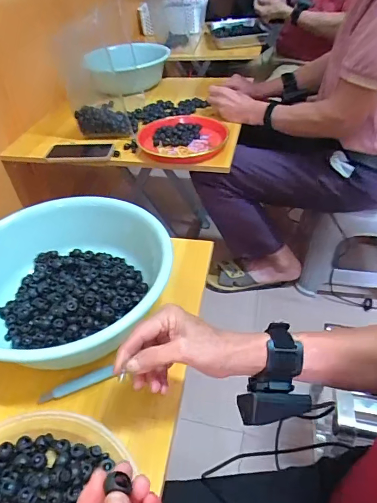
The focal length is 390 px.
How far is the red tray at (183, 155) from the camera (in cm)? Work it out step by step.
Edges: (136, 143), (228, 133)
Real span ≈ 22.9 cm
Apparent span = √((228 - 136)² + (143 - 133)²) = 93 px
Distance from the camera = focal length · real span / apparent span = 390 · 22.9 / 93 = 96.0 cm
